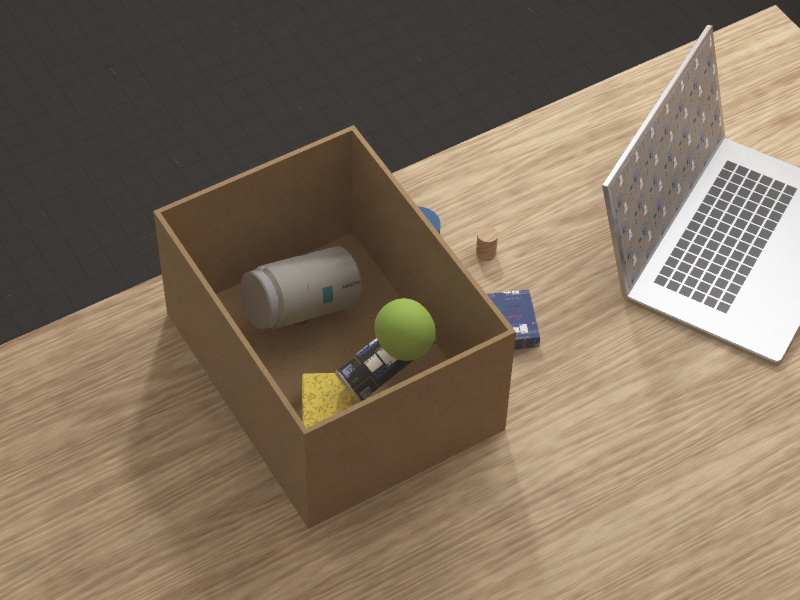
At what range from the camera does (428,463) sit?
2.481 metres

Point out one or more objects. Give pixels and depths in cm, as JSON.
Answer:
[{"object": "jar", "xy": [301, 288], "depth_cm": 252.6}]

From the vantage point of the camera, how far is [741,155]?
2818 millimetres

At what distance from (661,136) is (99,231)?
158.5 cm

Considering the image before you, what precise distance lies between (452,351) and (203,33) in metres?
1.854

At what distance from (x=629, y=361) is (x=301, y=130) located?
5.261 feet

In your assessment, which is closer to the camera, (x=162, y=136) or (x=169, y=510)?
(x=169, y=510)

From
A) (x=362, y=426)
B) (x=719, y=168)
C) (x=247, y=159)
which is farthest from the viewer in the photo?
(x=247, y=159)

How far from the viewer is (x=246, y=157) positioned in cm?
400.1

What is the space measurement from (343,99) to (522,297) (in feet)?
5.118

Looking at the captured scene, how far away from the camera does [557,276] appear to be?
2.689 meters

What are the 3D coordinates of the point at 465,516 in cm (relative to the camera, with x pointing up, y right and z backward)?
(-27.9, 8.4, -244.8)

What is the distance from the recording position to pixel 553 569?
7.885ft

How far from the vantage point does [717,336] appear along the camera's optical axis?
2.616 metres

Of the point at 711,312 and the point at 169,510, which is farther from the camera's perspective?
the point at 711,312

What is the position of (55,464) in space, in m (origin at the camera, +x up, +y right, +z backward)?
(-0.215, -0.450, -2.486)

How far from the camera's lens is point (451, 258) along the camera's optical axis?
2427mm

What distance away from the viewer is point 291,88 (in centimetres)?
412.4
